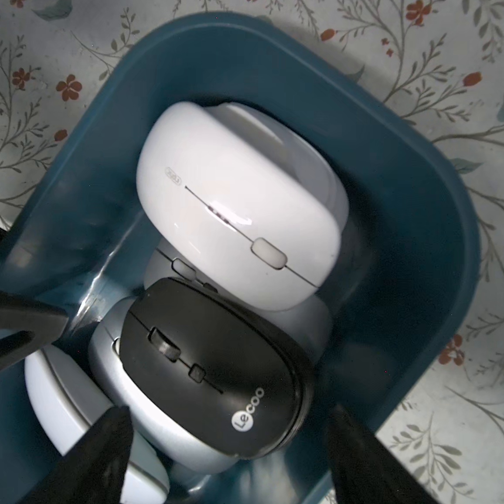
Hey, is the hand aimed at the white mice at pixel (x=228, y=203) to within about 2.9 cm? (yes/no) No
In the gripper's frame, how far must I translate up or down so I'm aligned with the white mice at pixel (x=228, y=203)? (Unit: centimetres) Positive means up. 5
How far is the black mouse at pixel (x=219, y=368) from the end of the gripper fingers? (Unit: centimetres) 4
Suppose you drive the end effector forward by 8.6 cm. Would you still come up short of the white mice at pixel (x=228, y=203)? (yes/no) No
